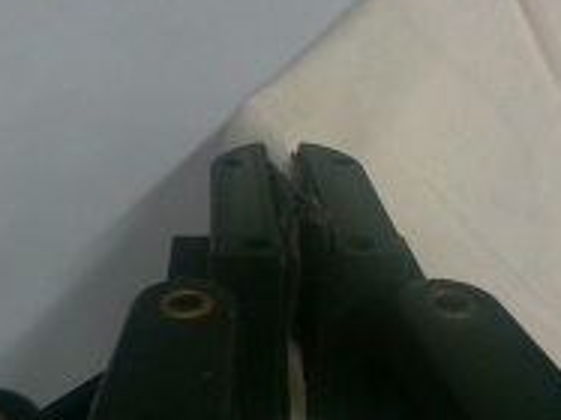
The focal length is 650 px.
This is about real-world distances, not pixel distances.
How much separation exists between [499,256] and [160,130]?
8.7 centimetres

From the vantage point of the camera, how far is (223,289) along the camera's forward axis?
0.249 feet

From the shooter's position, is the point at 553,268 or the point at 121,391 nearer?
the point at 121,391

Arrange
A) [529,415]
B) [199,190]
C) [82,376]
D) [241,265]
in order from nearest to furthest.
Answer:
[529,415]
[241,265]
[82,376]
[199,190]

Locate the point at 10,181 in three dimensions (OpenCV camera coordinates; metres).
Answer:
(-0.067, -0.007, 0.155)

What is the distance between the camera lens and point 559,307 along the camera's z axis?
14.7cm

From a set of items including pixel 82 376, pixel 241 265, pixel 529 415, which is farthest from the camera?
pixel 82 376

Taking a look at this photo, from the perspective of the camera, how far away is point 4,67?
171 millimetres

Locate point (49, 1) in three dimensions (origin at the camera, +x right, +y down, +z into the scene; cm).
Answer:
(-6.9, -6.2, 18.5)

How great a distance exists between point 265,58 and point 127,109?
0.042m

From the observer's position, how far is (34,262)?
14.6cm

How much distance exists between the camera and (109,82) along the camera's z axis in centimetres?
17.3

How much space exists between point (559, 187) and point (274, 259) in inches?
4.48

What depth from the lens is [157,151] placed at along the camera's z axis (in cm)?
16.4

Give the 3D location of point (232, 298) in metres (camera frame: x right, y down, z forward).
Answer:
(-0.006, 0.010, 0.074)

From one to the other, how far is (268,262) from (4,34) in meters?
0.136

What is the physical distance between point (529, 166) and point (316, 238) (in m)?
0.101

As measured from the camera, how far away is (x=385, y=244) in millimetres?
84

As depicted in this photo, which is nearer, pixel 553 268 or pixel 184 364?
pixel 184 364

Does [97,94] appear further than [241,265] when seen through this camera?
Yes

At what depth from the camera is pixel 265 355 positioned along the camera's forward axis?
3.24 inches

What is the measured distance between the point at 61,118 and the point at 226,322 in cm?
11.4

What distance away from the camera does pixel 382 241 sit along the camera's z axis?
85 mm
